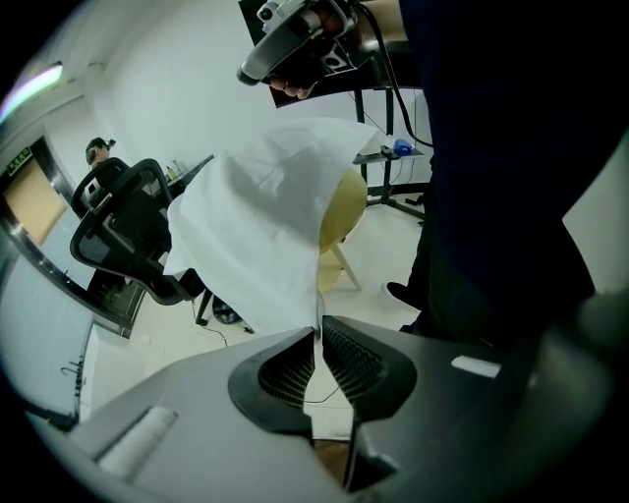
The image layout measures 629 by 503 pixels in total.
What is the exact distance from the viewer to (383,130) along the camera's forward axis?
3.260 feet

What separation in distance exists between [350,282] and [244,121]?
1.551m

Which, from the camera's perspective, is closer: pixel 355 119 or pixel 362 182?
pixel 362 182

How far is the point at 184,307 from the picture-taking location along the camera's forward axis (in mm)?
1107

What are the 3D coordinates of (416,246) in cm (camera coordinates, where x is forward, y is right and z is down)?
(103.2, 76.1, -0.2)

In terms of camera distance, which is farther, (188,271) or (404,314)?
(404,314)

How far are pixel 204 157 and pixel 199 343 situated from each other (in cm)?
172.8

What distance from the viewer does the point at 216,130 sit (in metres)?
0.975

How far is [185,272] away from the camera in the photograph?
61.1cm

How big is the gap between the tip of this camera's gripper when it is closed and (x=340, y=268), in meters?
0.669

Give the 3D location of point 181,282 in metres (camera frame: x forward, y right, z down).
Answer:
(0.595, -0.705, 0.186)

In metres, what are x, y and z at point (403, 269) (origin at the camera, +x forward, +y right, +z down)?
(0.947, 0.594, 0.163)

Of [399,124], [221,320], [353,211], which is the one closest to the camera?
[353,211]

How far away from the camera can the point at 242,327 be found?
0.916m

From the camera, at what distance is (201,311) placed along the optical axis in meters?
0.934

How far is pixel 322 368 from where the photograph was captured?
66.6cm

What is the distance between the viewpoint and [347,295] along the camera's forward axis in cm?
92.2

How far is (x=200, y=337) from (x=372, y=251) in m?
1.559

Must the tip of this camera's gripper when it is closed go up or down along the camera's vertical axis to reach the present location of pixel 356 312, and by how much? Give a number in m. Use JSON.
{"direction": "down", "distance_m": 0.351}

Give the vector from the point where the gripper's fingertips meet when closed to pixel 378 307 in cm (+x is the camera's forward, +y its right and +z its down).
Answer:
(72.3, 36.3, 32.4)

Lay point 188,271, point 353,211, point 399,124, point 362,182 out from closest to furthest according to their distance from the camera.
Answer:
1. point 353,211
2. point 362,182
3. point 188,271
4. point 399,124

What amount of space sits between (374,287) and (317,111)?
138.7cm

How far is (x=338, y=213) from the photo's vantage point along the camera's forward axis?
349 millimetres

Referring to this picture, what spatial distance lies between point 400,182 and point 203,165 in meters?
1.914

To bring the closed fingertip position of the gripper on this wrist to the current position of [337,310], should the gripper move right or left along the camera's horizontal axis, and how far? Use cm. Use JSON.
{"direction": "right", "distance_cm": 11.2}

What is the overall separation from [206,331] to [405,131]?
7.713 ft

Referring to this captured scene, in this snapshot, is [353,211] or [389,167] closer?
[353,211]
